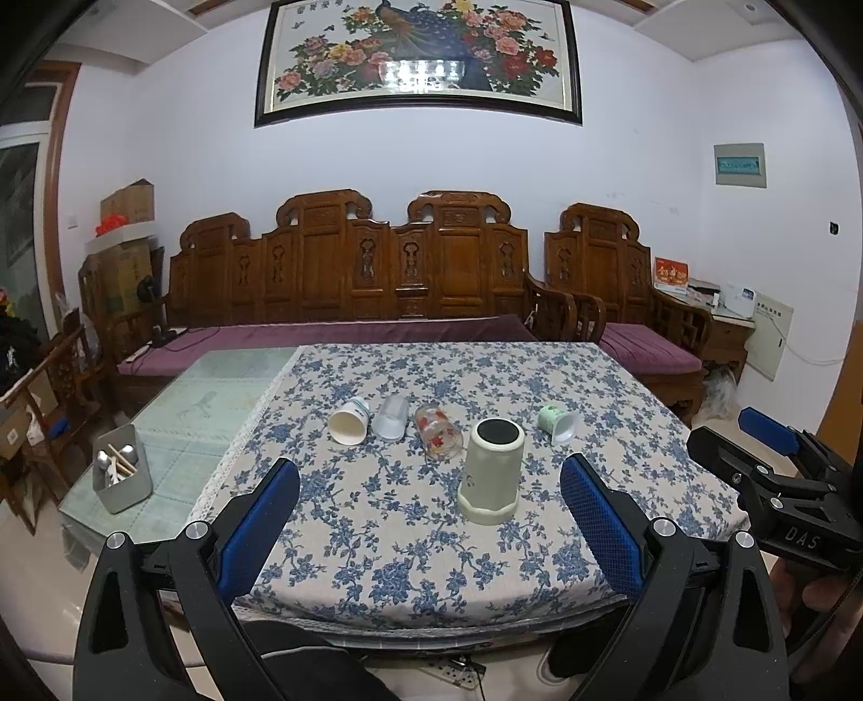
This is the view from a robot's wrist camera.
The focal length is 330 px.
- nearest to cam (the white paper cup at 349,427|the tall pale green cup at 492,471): the tall pale green cup
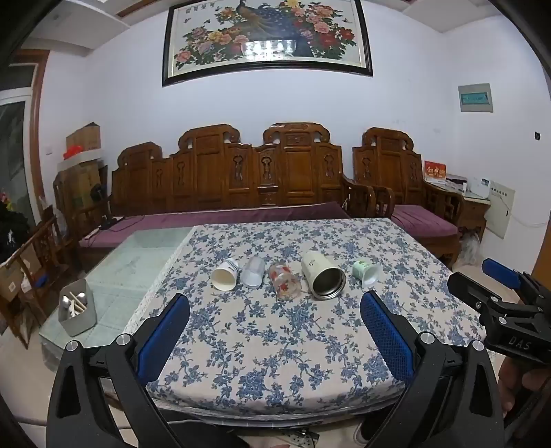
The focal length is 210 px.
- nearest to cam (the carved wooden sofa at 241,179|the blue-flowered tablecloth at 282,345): the blue-flowered tablecloth
